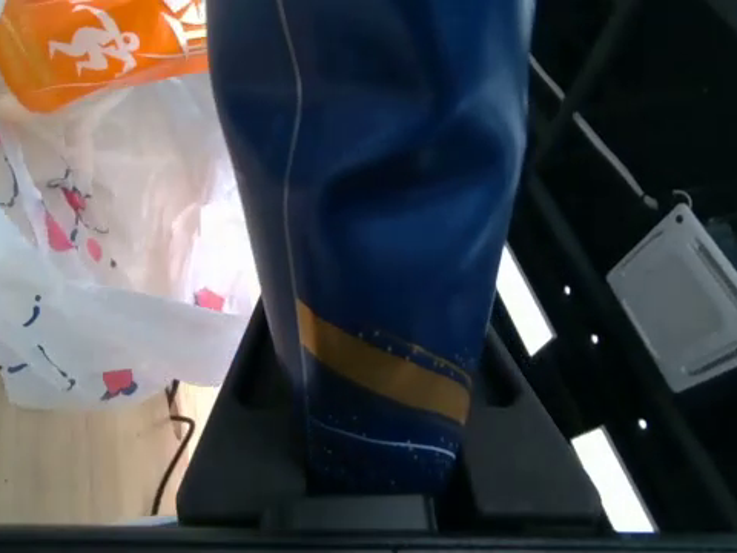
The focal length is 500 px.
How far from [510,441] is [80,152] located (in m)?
0.333

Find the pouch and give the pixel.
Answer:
(369,200)

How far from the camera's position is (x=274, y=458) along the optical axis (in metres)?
0.070

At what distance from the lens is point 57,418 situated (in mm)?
223

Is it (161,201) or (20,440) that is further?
(161,201)

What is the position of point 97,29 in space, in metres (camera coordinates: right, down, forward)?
(-0.127, -0.115, 0.220)

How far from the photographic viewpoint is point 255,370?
0.086 m

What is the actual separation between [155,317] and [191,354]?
0.043 m

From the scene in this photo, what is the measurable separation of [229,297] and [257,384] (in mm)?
261

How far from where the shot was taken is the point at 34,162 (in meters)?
0.258

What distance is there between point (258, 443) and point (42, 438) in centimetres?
18.9

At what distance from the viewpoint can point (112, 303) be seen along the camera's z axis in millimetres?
156

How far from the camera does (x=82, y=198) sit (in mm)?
308

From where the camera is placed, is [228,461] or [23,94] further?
[23,94]

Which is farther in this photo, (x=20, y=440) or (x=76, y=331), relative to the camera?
(x=20, y=440)

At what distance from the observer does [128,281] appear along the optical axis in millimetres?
322

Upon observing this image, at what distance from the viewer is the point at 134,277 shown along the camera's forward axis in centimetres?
32.5

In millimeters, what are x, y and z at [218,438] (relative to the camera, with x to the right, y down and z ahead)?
(-22, 24, 72)
